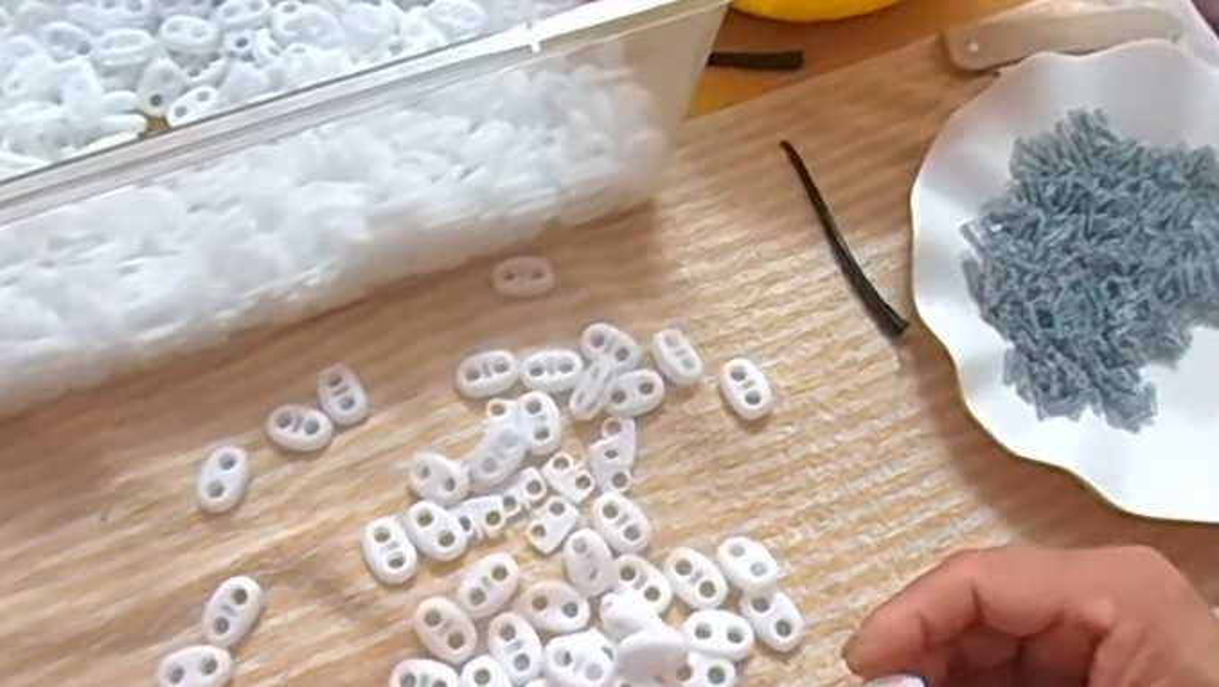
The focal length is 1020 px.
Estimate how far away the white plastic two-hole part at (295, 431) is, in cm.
35.5
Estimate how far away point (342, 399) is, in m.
0.357
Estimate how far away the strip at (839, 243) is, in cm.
38.6
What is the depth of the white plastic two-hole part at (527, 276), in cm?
37.6
